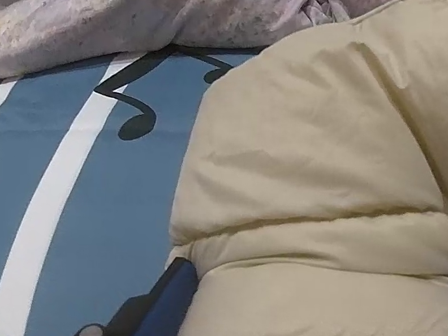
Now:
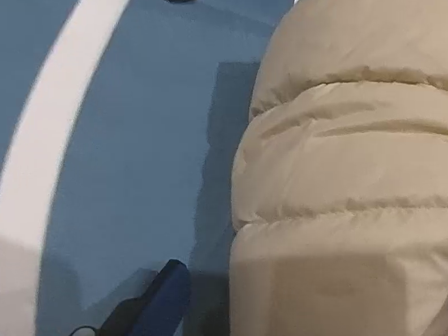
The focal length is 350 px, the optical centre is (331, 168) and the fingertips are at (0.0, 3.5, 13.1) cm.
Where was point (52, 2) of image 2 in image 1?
[31, 162]
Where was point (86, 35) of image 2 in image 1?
[56, 186]
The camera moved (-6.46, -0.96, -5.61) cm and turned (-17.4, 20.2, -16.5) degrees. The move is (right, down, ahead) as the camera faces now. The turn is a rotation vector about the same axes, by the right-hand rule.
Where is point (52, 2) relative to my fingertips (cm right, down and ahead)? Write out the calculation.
Same point in image 1: (31, 162)
Lens distortion: too large to triangulate
Estimated depth ≈ 12.8 cm
Right of the camera ≈ -15.2 cm
Down from the camera ≈ -9.1 cm
From the fingertips = (right, down, depth) - fingertips = (-15.2, -9.1, 12.8) - (0.0, 3.5, 13.1) = (-15.2, -12.6, -0.3) cm
If I closed now, would that point be between the fingertips? no
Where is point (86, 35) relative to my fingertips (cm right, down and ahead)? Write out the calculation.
Same point in image 1: (56, 186)
Lens distortion: too large to triangulate
Estimated depth ≈ 13.8 cm
Right of the camera ≈ -12.6 cm
Down from the camera ≈ -6.9 cm
From the fingertips = (right, down, depth) - fingertips = (-12.6, -6.9, 13.8) - (0.0, 3.5, 13.1) = (-12.6, -10.4, 0.7) cm
If I closed now, would that point be between the fingertips? no
